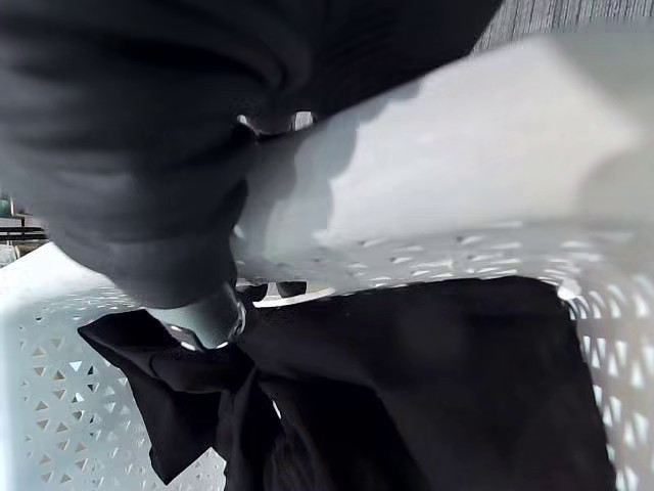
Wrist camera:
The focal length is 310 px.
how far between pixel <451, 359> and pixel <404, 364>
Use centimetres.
A string stretched from pixel <451, 359> to pixel <404, 364> would measure 2.0 cm.
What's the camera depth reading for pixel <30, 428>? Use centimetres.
Relative to the camera, pixel <30, 428> sits at a depth of 17.7 cm.
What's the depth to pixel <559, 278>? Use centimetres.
By my estimate, pixel <559, 278> is 11.3 cm from the camera.
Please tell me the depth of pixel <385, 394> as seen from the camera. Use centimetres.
Measured from the camera, pixel <385, 394> is 13.6 cm away.
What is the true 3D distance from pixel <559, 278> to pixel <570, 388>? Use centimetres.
As the crow flies, pixel <559, 278> to pixel <570, 388> is 4.6 cm.
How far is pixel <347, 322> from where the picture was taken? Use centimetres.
Measured from the camera, pixel <347, 322> is 15.0 cm away.
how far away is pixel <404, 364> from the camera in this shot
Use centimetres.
The depth of pixel <404, 364> is 13.6 cm.
